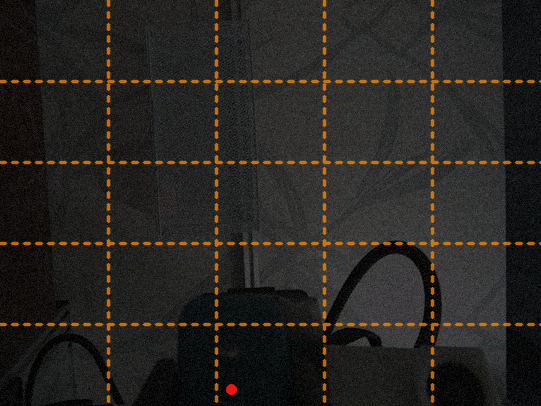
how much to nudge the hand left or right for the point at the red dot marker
Left: 0.1cm.
